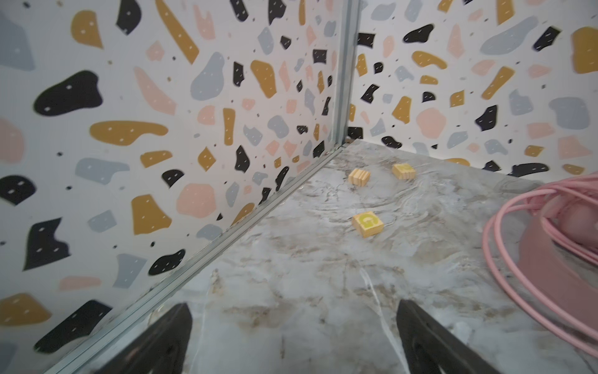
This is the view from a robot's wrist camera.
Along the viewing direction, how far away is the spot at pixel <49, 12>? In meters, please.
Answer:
0.159 m
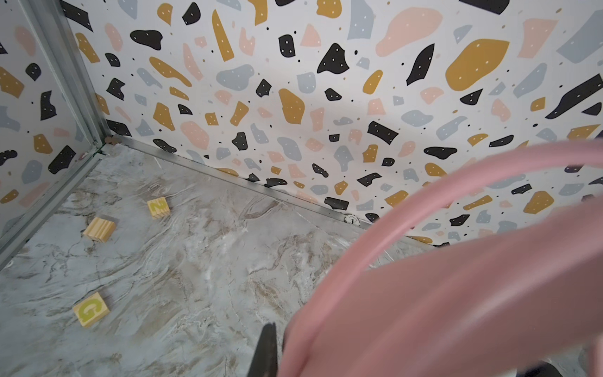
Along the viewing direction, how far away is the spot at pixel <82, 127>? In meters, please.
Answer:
0.443 m
